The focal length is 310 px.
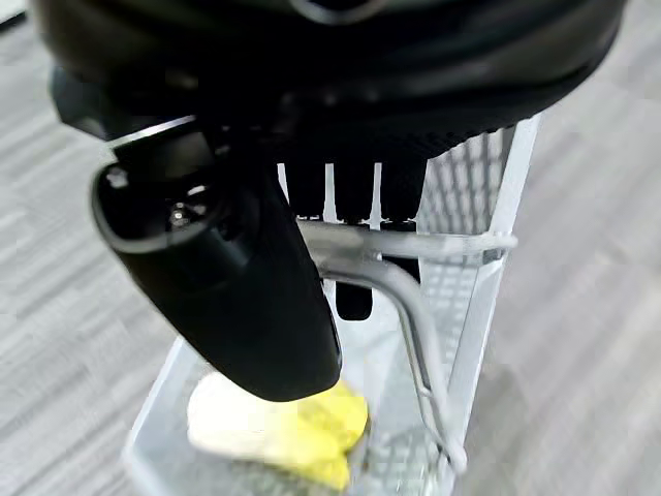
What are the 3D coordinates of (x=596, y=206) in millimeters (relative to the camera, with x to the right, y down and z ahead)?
(593, -115, 690)

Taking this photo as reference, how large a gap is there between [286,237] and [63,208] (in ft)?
3.728

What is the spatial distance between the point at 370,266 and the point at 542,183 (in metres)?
0.821

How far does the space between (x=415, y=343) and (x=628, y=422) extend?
0.610 meters

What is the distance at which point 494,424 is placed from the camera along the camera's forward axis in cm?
52.3

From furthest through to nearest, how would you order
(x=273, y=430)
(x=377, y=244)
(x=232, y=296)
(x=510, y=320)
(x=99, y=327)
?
(x=99, y=327) → (x=510, y=320) → (x=273, y=430) → (x=377, y=244) → (x=232, y=296)

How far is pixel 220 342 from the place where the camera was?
7.0 cm

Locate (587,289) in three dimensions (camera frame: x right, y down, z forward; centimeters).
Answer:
(50.3, 6.2, 60.7)

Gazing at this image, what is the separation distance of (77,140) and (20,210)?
29.0 centimetres

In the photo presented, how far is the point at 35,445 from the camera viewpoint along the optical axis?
59.7cm

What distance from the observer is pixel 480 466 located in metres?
0.498

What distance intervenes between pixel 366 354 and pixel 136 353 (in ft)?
1.815

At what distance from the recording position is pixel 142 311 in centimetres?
71.1

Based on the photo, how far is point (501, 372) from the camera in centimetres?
55.7

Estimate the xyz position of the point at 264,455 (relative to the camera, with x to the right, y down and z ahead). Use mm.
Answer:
(-53, 163, 258)

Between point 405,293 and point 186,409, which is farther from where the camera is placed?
point 186,409

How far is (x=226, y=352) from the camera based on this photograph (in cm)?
7.2

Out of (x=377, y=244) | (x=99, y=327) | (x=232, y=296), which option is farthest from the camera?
(x=99, y=327)

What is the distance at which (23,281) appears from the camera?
2.608ft

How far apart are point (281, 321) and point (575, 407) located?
0.661 meters

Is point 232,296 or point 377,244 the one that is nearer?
point 232,296

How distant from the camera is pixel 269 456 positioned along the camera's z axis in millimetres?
259

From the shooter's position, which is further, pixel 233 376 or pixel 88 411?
pixel 88 411
